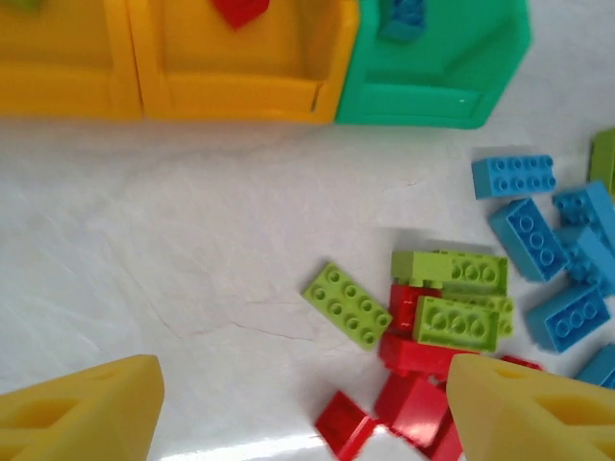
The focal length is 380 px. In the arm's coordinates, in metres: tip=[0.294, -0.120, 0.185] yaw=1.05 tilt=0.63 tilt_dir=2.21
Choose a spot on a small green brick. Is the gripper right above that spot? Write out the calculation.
Small green brick: pixel (333, 293)
Where the gripper would land: (232, 311)
Error right in the picture ≈ 0.069 m
Error up in the picture ≈ 0.012 m
Picture right, in the arm's axes = (cos(yaw), sin(yaw)) = (cos(1.05), sin(1.05)) = (0.498, 0.867)
Picture up, in the arm's axes = (-sin(yaw), cos(yaw)) = (-0.867, 0.498)
Move = error right × picture right + error up × picture up = 0.069 × (0.498, 0.867) + 0.012 × (-0.867, 0.498) = (0.024, 0.066) m
Target = tip + move = (0.294, -0.120) + (0.024, 0.066) = (0.318, -0.054) m
Length of the move = √(0.024² + 0.066²) = 0.070 m
Lined up (within 0.02 m)? 0.070 ≥ 0.02, so no
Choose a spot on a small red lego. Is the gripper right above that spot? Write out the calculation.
Small red lego: pixel (344, 426)
Where the gripper would land: (232, 311)
Error right in the picture ≈ 0.067 m
Error up in the picture ≈ -0.071 m
Picture right, in the arm's axes = (cos(yaw), sin(yaw)) = (cos(1.05), sin(1.05)) = (0.498, 0.867)
Picture up, in the arm's axes = (-sin(yaw), cos(yaw)) = (-0.867, 0.498)
Move = error right × picture right + error up × picture up = 0.067 × (0.498, 0.867) + (-0.071) × (-0.867, 0.498) = (0.095, 0.023) m
Target = tip + move = (0.294, -0.120) + (0.095, 0.023) = (0.389, -0.097) m
Length of the move = √(0.095² + 0.023²) = 0.098 m
Lined up (within 0.02 m)? 0.098 ≥ 0.02, so no
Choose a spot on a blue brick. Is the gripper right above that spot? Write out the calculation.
Blue brick: pixel (520, 226)
Where the gripper would land: (232, 311)
Error right in the picture ≈ 0.220 m
Error up in the picture ≈ 0.061 m
Picture right, in the arm's axes = (cos(yaw), sin(yaw)) = (cos(1.05), sin(1.05)) = (0.498, 0.867)
Picture up, in the arm's axes = (-sin(yaw), cos(yaw)) = (-0.867, 0.498)
Move = error right × picture right + error up × picture up = 0.220 × (0.498, 0.867) + 0.061 × (-0.867, 0.498) = (0.057, 0.221) m
Target = tip + move = (0.294, -0.120) + (0.057, 0.221) = (0.351, 0.101) m
Length of the move = √(0.057² + 0.221²) = 0.228 m
Lined up (within 0.02 m)? 0.228 ≥ 0.02, so no
